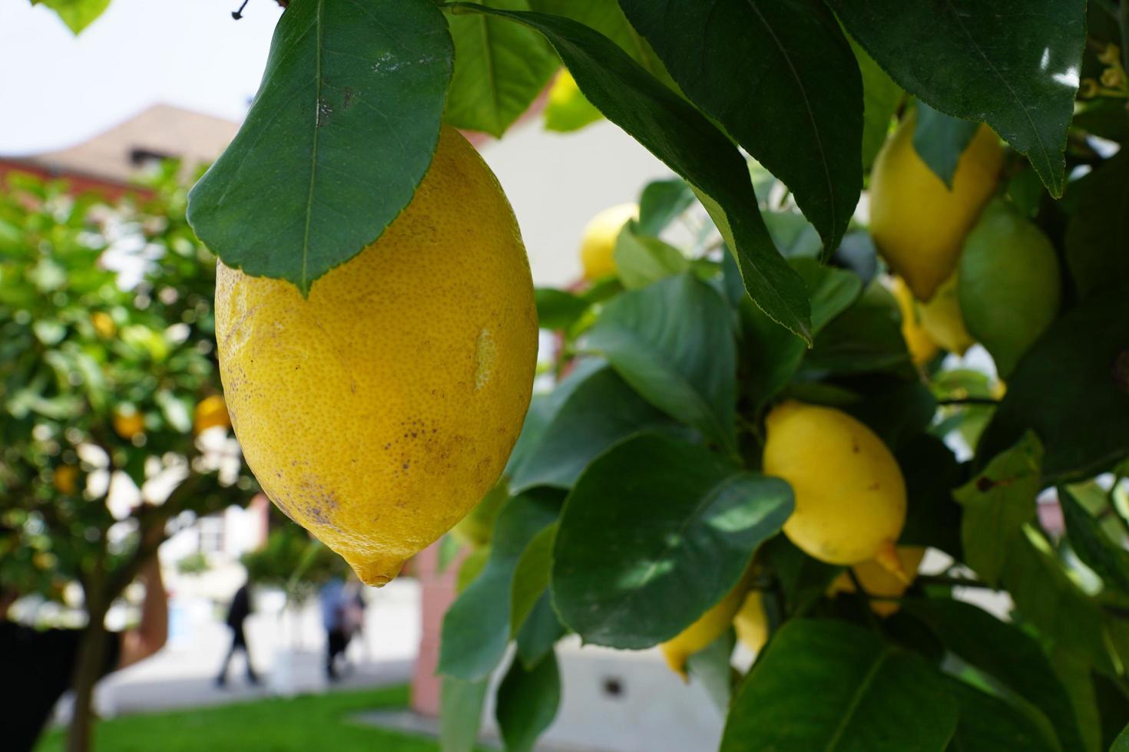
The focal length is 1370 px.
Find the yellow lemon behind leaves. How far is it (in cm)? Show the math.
Pixel: (389, 370)
Endpoints: (310, 529), (487, 167)
Span in pixels = sqrt((487 - 310)^2 + (529 - 167)^2) = 403 px
True span: about 9.6 cm
Distance from the camera = focal length * true span / span in pixels = 1370 * 9.6 / 403 = 32.6 cm
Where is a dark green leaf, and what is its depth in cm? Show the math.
Pixel: (657, 538)
Endpoints: (557, 610), (749, 473)
Span in pixels = sqrt((749 - 557)^2 + (610 - 473)^2) = 236 px
True span: about 7.5 cm
Distance from the camera = focal length * true span / span in pixels = 1370 * 7.5 / 236 = 43.5 cm
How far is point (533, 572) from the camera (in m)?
0.488
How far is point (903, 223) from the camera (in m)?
0.506
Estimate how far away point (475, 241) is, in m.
0.331
